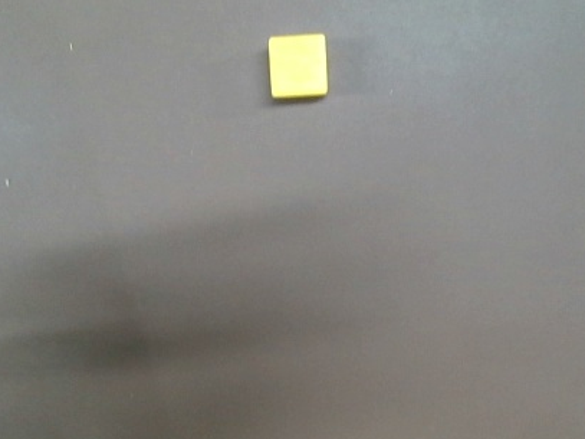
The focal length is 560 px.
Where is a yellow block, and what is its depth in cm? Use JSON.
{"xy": [296, 56], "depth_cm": 48.7}
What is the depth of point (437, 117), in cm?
54.1
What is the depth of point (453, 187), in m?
0.56
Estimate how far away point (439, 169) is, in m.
0.56
